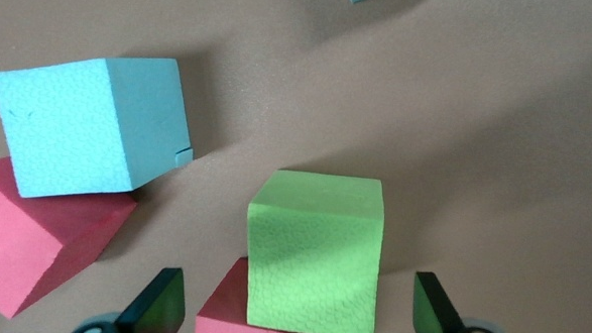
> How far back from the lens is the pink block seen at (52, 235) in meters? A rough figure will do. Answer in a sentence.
That's 0.19 m.
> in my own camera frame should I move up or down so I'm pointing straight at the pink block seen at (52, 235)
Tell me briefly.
In the picture, up.
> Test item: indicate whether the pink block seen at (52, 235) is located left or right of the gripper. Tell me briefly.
Left!
